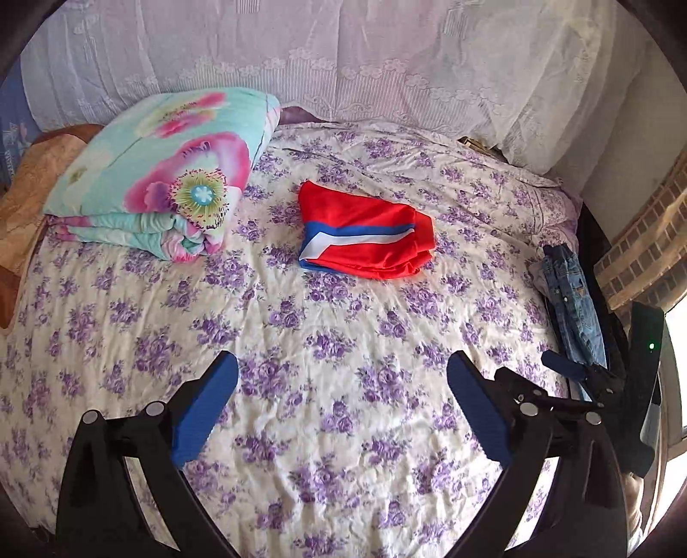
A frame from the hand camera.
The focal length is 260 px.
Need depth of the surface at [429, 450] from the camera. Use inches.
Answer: Depth: 12 in.
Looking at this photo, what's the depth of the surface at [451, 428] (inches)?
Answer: That's 13 in.
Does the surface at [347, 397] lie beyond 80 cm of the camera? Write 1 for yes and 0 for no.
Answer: 0
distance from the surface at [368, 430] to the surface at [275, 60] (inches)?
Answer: Straight line: 29 in.
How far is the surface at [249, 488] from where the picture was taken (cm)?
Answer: Its depth is about 23 cm.
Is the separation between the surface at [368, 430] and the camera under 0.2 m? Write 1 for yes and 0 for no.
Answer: 0
